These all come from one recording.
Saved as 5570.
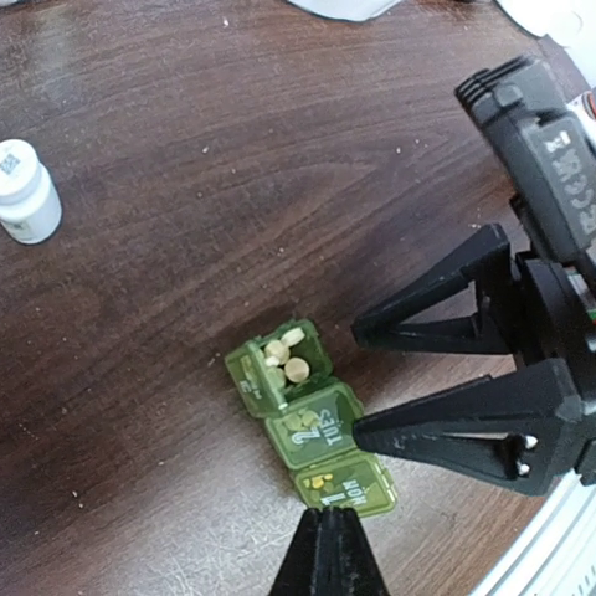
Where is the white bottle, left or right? left
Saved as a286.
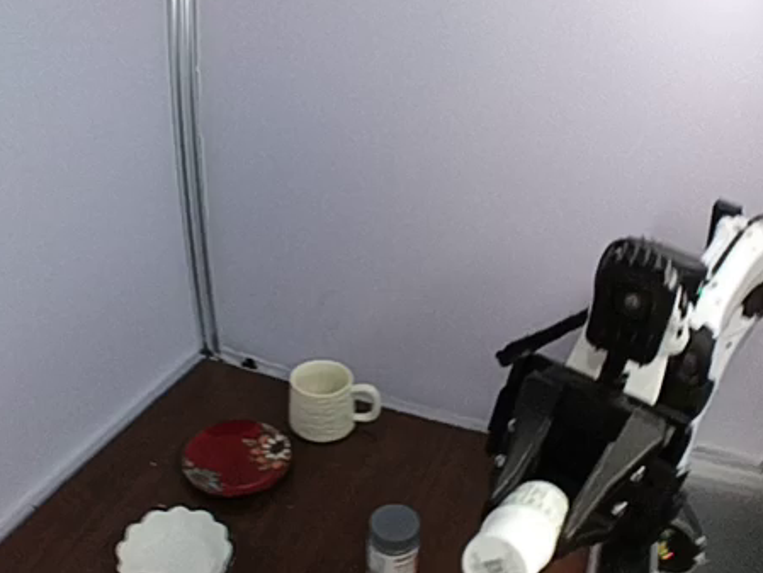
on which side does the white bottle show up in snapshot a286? right
